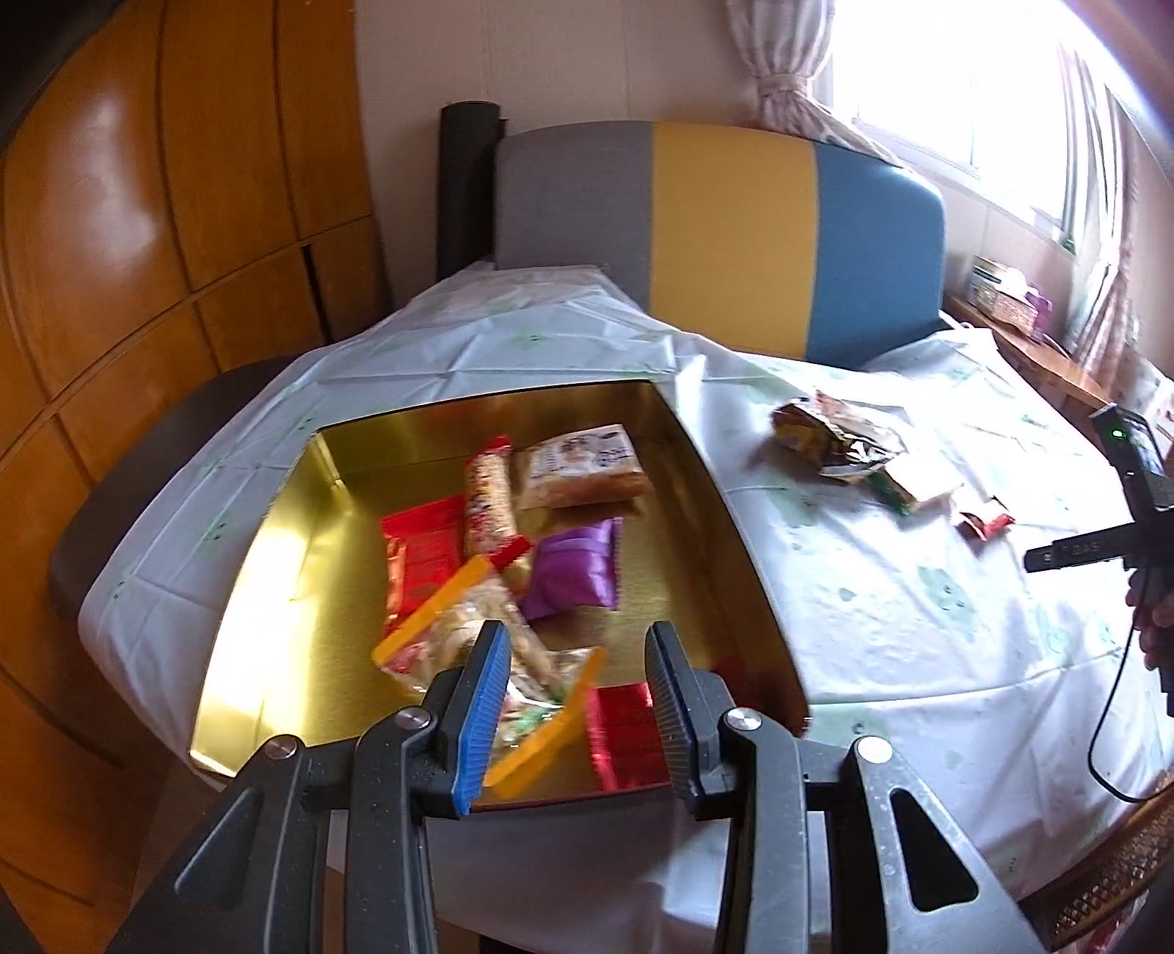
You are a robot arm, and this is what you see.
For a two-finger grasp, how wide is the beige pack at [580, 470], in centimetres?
Side to side, the width of the beige pack at [580, 470] is about 7.8 centimetres.
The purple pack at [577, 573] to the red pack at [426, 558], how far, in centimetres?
Taking depth into account, the purple pack at [577, 573] and the red pack at [426, 558] are 9.9 centimetres apart.
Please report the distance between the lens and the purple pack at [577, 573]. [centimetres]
The estimated depth of the purple pack at [577, 573] from the camera is 21.2 centimetres.
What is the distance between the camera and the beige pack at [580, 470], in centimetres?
From the lens, the beige pack at [580, 470] is about 28.4 centimetres away.
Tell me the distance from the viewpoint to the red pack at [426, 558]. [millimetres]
In camera coordinates, the red pack at [426, 558] has a depth of 256 millimetres.
